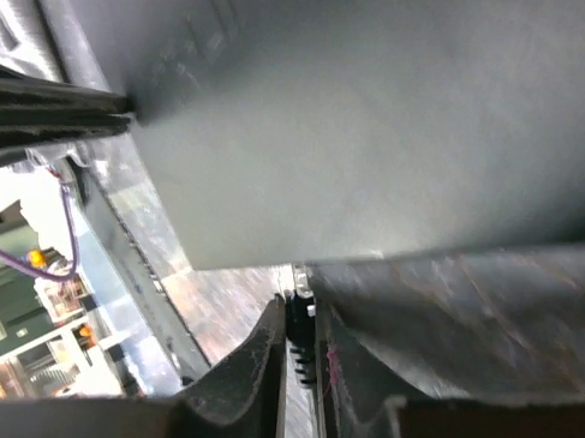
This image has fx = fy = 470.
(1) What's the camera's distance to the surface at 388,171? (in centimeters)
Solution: 6.4 cm
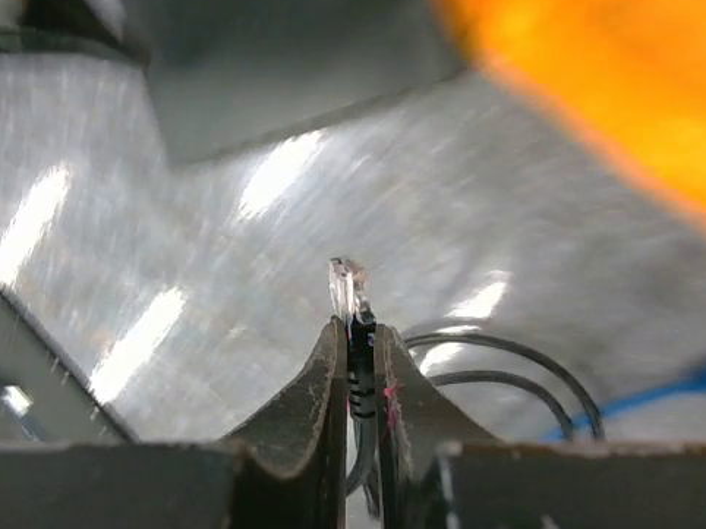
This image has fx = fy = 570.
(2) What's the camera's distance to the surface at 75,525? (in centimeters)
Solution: 3.2 cm
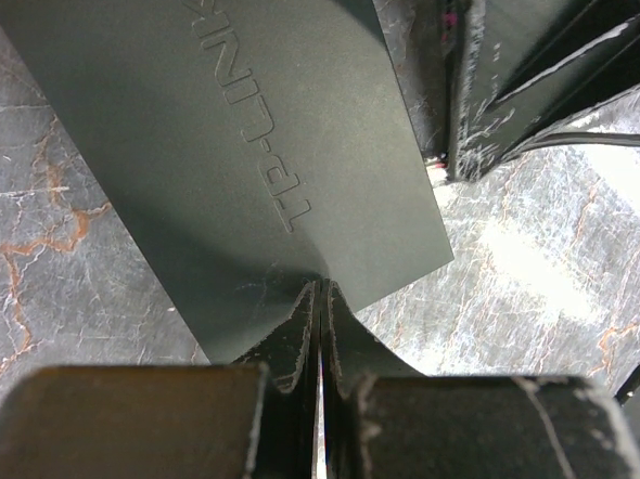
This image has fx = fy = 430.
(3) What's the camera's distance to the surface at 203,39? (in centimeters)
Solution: 12.2 cm
